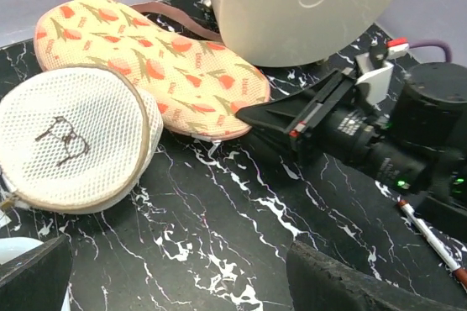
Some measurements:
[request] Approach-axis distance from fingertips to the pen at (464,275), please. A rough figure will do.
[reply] 13 centimetres.
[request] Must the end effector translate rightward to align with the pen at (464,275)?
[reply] Yes.
